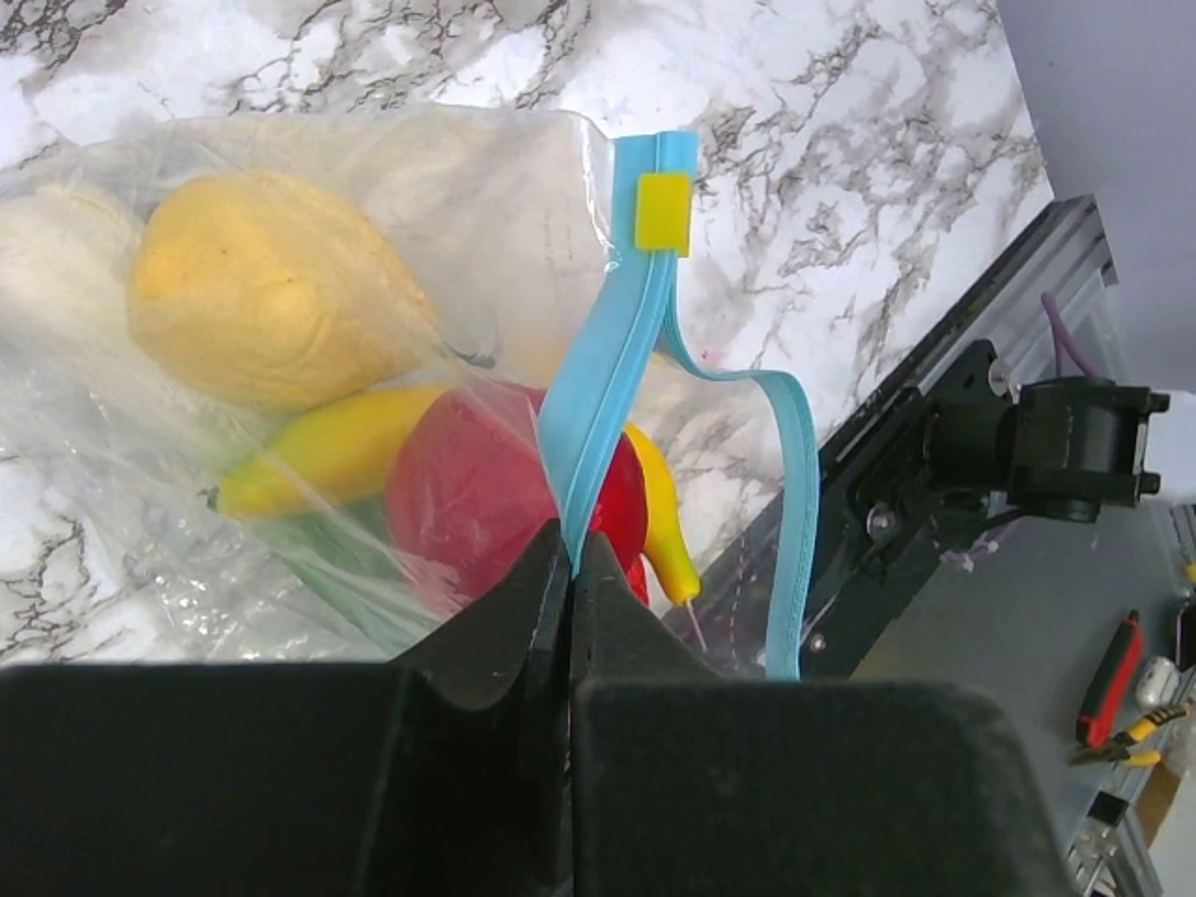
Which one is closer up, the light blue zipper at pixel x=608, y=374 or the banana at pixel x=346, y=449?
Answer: The light blue zipper.
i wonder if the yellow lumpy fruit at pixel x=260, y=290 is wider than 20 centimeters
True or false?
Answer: False.
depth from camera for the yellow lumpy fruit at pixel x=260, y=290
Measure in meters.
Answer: 0.208 meters.
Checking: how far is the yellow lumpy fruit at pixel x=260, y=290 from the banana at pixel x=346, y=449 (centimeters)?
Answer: 5.1 centimeters.
